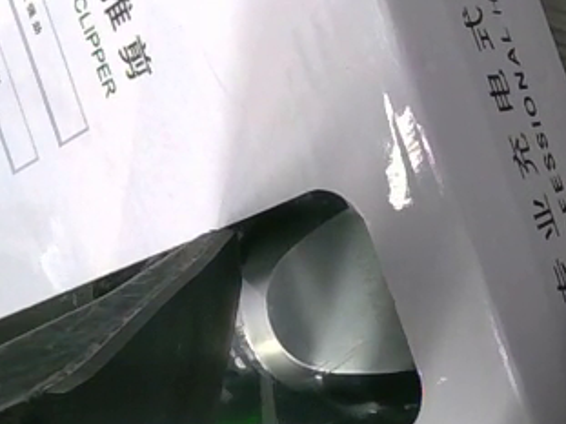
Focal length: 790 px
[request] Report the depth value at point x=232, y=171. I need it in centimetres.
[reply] 15.9 cm.
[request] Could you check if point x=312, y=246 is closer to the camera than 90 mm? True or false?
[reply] False.
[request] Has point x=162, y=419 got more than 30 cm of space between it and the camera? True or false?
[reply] False.
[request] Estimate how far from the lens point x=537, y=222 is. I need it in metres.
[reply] 0.136 m.
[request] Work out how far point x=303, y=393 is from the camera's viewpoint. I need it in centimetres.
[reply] 15.4 cm.
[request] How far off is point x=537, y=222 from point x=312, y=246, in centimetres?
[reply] 4.2 cm.
